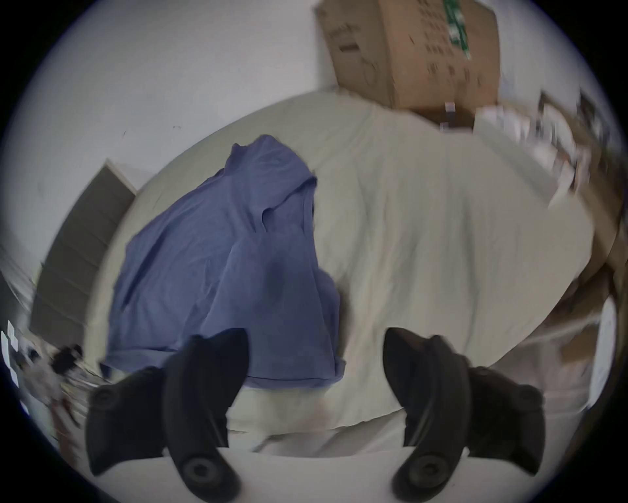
**Question:** How far is the spot at (470, 177) from the spot at (311, 264)? Use inches.
**Answer:** 12.9

**Question:** Is distance camera to the spot at (323, 271) smaller than 3.8 inches?
**Answer:** No.

**Question:** Say the depth of the spot at (177, 116). Use inches.
**Answer:** 26.3

**Question:** Is the distance from the camera to the spot at (382, 107) smaller than the distance from the camera to the spot at (392, 210)?
**Answer:** No.

**Question:** Straight-line distance, the spot at (394, 188) to the spot at (392, 210)? Use inches.
**Answer:** 1.9

